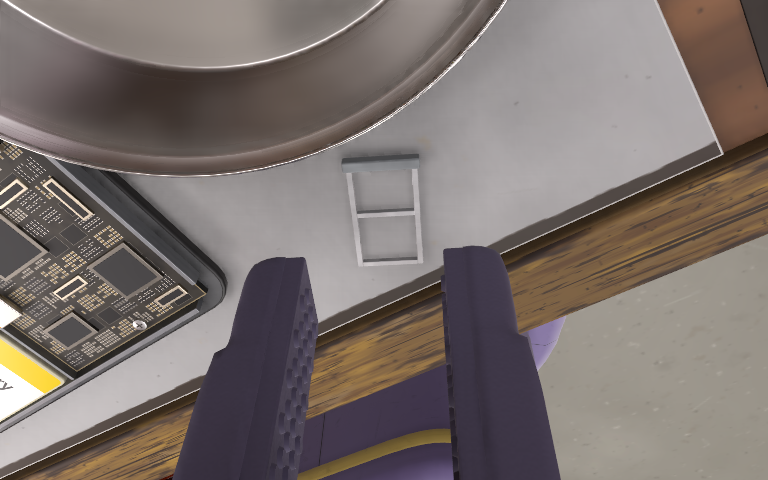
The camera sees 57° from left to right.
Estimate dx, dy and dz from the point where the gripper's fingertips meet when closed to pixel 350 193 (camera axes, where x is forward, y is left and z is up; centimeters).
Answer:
(1.9, 0.6, 1.8)

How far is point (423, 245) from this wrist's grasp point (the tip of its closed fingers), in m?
0.031

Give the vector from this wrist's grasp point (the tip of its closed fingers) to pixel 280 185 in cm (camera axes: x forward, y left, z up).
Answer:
(1.9, 2.1, 2.0)

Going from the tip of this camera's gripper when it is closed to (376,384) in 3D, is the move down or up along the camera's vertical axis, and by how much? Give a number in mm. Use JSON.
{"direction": "down", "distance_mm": 29}

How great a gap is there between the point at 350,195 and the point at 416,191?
1.4 cm

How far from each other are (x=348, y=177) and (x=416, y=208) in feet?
0.053

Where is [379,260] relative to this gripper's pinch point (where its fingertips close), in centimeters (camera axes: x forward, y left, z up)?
(3.0, 0.0, 0.4)

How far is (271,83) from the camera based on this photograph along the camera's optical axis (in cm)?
12.0

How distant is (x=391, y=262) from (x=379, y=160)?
0.089 feet

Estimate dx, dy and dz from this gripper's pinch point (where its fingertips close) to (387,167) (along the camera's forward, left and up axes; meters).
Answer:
(0.013, -0.002, 0.023)

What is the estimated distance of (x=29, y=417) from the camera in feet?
0.646

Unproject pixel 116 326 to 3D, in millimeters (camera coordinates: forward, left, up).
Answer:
(169, 64, -21)

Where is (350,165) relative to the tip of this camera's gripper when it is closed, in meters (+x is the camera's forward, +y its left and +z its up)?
(0.013, 0.006, 0.024)

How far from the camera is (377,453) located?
0.547 metres

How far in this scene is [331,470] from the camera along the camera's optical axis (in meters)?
0.561

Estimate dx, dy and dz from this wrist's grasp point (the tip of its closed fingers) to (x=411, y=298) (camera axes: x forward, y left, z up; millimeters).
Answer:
(39, -8, -5)

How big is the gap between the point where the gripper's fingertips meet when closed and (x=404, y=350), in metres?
0.049

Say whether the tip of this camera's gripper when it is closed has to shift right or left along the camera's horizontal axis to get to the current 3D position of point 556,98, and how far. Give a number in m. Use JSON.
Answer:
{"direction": "right", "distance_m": 0.034}

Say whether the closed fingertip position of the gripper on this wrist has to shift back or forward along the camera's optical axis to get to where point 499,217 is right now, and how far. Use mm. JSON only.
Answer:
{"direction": "forward", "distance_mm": 23}

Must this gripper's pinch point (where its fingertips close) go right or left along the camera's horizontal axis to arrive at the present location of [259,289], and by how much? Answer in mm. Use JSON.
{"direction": "left", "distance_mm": 20}
